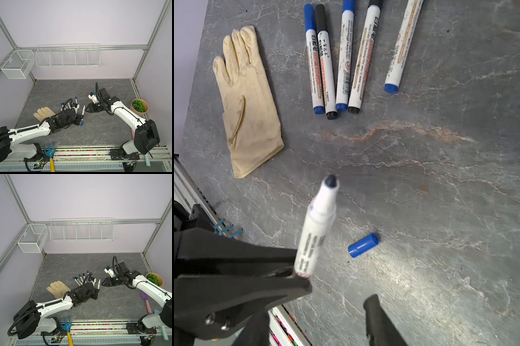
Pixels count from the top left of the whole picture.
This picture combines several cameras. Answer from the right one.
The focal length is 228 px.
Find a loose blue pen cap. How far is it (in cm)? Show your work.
Pixel: (363, 245)
Edges: (349, 253), (379, 235)
Span in pixels = √((379 − 349)² + (253 − 235)²) = 35 px
Actual span ≈ 3.9 cm
Depth = focal length × actual span / span in pixels = 228 × 3.9 / 35 = 25.4 cm
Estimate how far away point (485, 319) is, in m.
0.190
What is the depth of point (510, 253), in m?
0.180
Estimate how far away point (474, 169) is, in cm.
19.4
